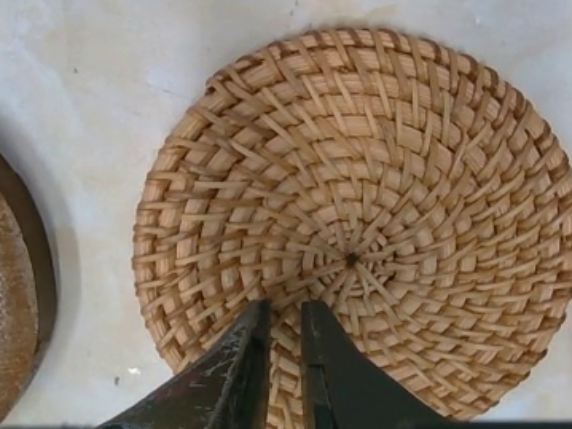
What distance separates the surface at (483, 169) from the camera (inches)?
Roughly 5.5 inches
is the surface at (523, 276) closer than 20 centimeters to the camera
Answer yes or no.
Yes
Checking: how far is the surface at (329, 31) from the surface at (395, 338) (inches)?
Roughly 2.9 inches
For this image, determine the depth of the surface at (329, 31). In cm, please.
Roughly 13.6 centimeters
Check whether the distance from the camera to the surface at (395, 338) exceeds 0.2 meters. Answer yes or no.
No
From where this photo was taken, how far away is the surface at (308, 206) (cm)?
Roughly 14.3 centimeters
